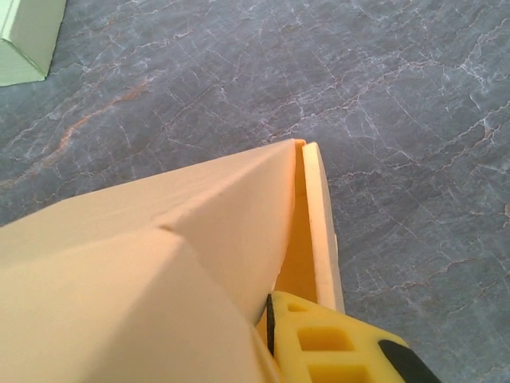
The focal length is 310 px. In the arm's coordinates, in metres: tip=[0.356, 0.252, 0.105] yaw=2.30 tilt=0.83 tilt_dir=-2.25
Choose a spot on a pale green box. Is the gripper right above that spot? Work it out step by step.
Pale green box: at (29, 21)
Spot straight below the gripper: (287, 306)
Gap right in the picture: about -0.197 m
Gap up in the picture: about 0.215 m
Picture right, in the arm's axes = (cos(yaw), sin(yaw)) = (cos(2.30), sin(2.30)) = (-0.666, 0.746)
Picture up, in the arm's axes = (-sin(yaw), cos(yaw)) = (-0.746, -0.666)
Move = gap right * picture right + gap up * picture up = -0.197 * (-0.666, 0.746) + 0.215 * (-0.746, -0.666) = (-0.029, -0.290) m
Goal = tip + move = (0.356, 0.252) + (-0.029, -0.290) = (0.327, -0.038) m
Distance to move = sqrt((-0.029)^2 + (-0.290)^2) = 0.291 m
Lined up (within 0.02 m)? 0.291 >= 0.02, so no
